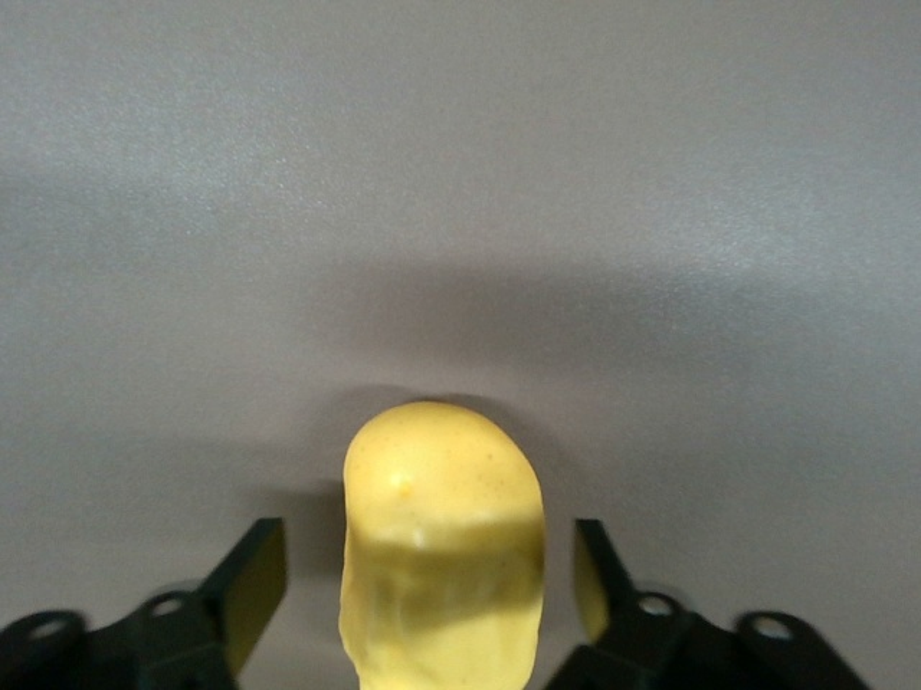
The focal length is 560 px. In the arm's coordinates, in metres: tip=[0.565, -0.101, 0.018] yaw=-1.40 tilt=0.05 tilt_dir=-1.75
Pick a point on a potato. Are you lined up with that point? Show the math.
Potato: at (442, 554)
Where the gripper would land: (429, 561)
Gap right in the picture ≈ 0.003 m
Gap up in the picture ≈ 0.019 m
Picture right, in the arm's axes = (cos(yaw), sin(yaw)) = (cos(-1.40), sin(-1.40)) = (0.170, -0.985)
Picture up, in the arm's axes = (-sin(yaw), cos(yaw)) = (0.985, 0.170)
Move = gap right × picture right + gap up × picture up = 0.003 × (0.170, -0.985) + 0.019 × (0.985, 0.170) = (0.019, 0.000) m
Goal = tip + move = (0.565, -0.101) + (0.019, 0.000) = (0.584, -0.101) m
Distance to move = √(0.019² + 0.000²) = 0.019 m
Lined up (within 0.02 m)? 0.019 < 0.02, so yes
